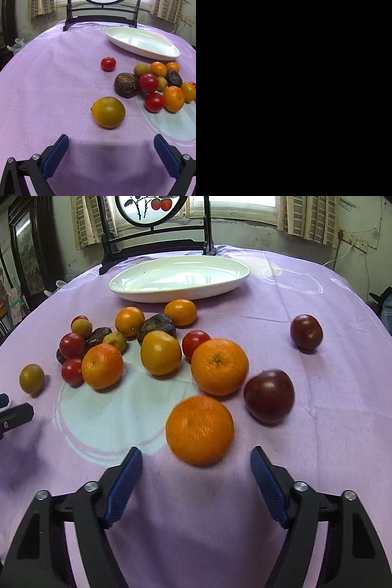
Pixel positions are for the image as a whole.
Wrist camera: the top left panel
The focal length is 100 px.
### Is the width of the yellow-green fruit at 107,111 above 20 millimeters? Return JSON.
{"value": true}

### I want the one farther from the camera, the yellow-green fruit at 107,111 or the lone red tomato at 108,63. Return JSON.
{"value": "lone red tomato"}

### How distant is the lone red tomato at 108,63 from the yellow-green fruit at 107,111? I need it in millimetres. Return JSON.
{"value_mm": 114}

